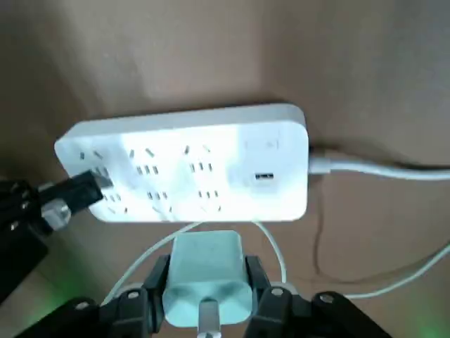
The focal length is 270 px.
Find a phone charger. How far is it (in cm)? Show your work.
Pixel: (205, 278)
Edges: (166, 281), (247, 275)
Apparent span = sqrt((247 - 166)^2 + (281 - 275)^2) = 81 px
Actual span ≈ 3.9 cm
Distance = focal length * actual span / apparent span = 270 * 3.9 / 81 = 13.0 cm
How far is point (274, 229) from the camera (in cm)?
26.4
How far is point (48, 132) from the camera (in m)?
0.222
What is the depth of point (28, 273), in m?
0.165
